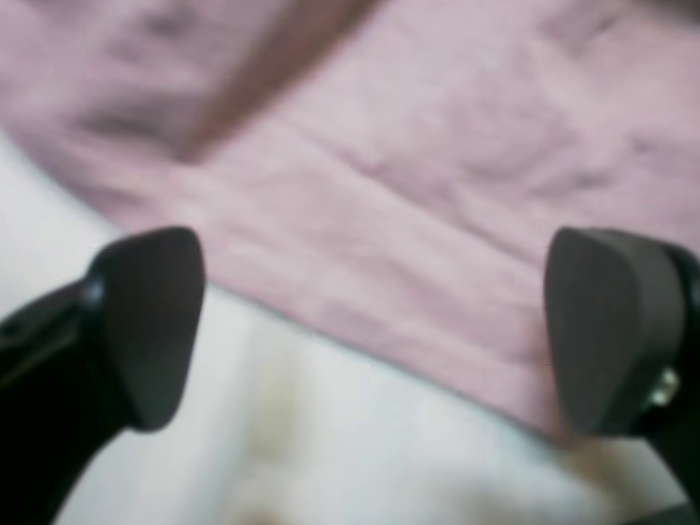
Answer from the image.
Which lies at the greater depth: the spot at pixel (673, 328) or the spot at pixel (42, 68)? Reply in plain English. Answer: The spot at pixel (42, 68) sits farther back.
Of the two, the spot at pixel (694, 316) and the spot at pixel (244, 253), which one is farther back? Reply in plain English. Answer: That's the spot at pixel (244, 253).
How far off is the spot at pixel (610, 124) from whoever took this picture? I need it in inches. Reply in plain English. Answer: The camera is 6.6 inches from the spot at pixel (610, 124).
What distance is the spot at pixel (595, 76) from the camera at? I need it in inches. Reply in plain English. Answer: Roughly 6.7 inches from the viewpoint.
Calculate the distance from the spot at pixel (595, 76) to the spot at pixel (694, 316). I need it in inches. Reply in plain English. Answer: Roughly 5.3 inches.
